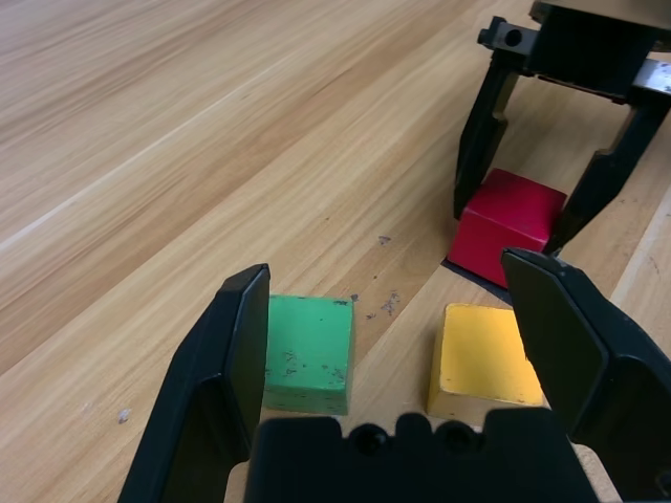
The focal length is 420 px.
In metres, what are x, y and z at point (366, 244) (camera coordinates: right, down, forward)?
(0.018, -0.005, 0.245)

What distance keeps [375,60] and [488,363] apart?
0.929 ft

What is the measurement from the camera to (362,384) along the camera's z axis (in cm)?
19.6

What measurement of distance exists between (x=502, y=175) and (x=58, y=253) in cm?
25.4

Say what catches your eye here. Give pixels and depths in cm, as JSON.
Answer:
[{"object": "green block", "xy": [306, 351], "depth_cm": 16.1}, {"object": "yellow block", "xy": [484, 355], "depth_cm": 16.2}]

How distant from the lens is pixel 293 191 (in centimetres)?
27.1

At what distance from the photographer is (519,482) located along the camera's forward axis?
52 millimetres

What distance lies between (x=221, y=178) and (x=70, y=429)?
16.4 cm

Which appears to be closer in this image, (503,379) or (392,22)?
(503,379)

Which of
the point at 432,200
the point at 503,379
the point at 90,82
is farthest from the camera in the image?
the point at 90,82

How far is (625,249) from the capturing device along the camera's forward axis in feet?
0.774

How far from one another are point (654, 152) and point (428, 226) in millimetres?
168

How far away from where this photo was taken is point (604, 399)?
78mm

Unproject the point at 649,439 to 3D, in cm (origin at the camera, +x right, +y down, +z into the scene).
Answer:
(5.4, 3.2, 7.1)

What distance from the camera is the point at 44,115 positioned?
31.2cm

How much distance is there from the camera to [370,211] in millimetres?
260

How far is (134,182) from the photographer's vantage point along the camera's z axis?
27.3 cm
